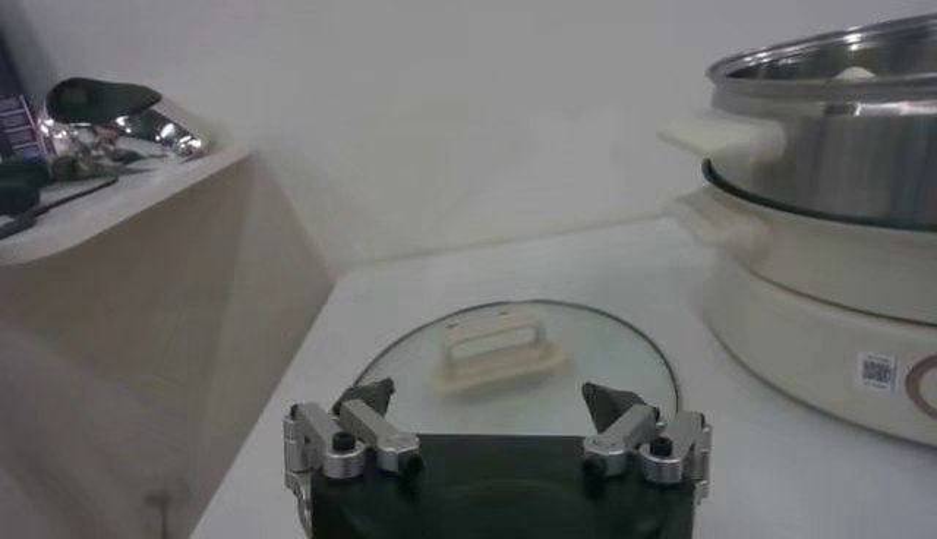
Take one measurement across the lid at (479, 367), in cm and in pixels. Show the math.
True size: about 27.5 cm
Edges: (369, 367), (668, 367)
Size in pixels = 668 - 369 = 299 px
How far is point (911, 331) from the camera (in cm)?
26.4
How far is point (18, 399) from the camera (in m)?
0.855
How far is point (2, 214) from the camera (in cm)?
41.6
